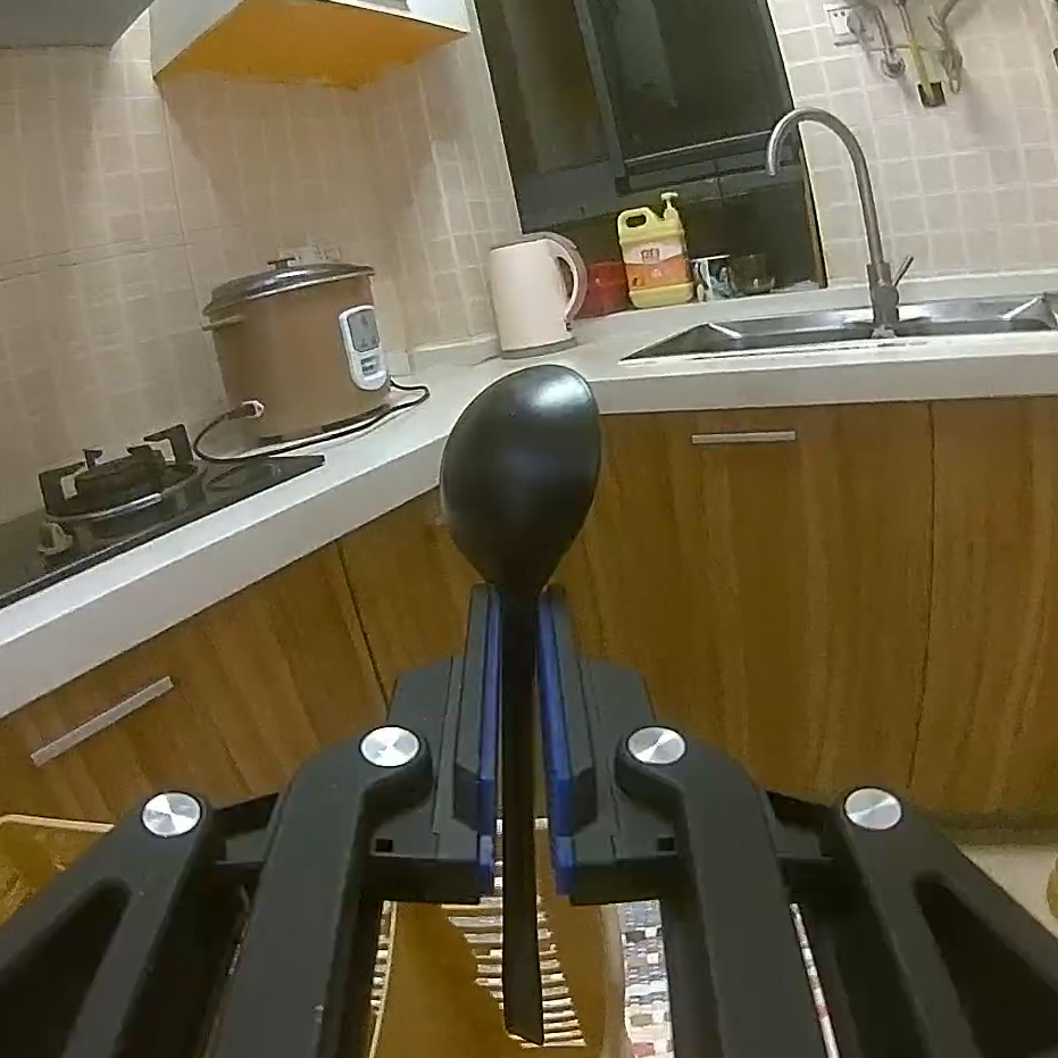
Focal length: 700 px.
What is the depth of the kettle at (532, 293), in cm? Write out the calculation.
Physical size ≈ 19.4 cm
Endpoints: (492, 300), (585, 286)
Size in pixels = √((585 - 492)² + (300 - 286)²) = 94 px
Depth = focal length × physical size / size in pixels = 700 × 19.4 / 94 = 144.5 cm
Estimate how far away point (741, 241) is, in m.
1.405
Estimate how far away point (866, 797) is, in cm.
7.6
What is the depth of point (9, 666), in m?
0.389
